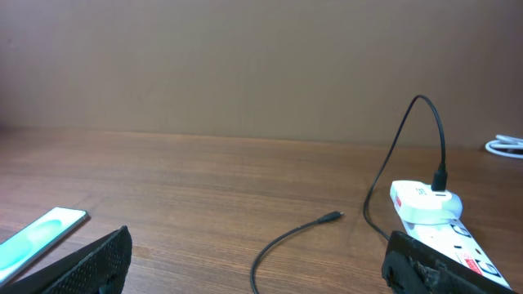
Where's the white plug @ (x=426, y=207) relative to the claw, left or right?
Right.
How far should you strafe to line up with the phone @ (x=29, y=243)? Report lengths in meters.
0.307m to the left.
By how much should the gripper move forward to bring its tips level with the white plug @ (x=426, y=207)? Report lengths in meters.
About 0.183m.
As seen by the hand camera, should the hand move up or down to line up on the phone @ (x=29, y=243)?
Down.
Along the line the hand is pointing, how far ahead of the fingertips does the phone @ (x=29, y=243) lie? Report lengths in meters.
About 0.191m.
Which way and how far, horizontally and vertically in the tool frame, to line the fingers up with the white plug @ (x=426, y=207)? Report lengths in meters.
0.197m to the right / 0.124m down.
